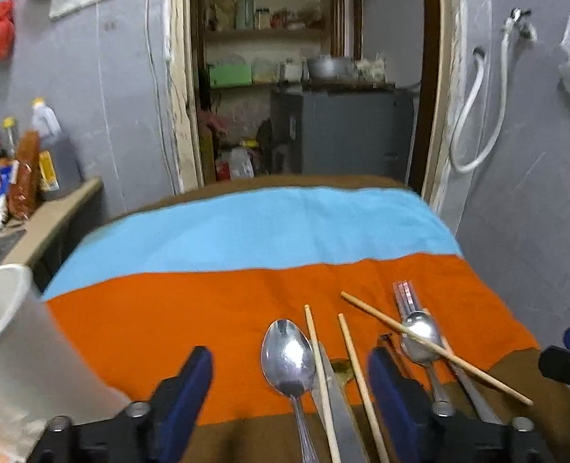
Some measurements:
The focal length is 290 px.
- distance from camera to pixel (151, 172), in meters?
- 0.661 meters
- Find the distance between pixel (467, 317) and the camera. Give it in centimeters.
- 22.9 centimeters
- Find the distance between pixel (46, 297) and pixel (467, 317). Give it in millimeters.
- 446 millimeters
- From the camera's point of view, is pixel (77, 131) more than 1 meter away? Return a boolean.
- false
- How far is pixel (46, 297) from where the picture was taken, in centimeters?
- 24.5 centimeters
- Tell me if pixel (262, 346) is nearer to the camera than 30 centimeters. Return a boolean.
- true
